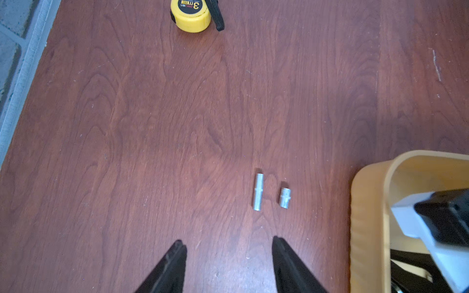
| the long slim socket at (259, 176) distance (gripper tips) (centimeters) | 14 |
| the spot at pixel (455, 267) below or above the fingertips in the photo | below |
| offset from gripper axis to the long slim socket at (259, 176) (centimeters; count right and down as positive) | (4, 5) |
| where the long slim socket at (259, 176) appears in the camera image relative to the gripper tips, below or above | above |
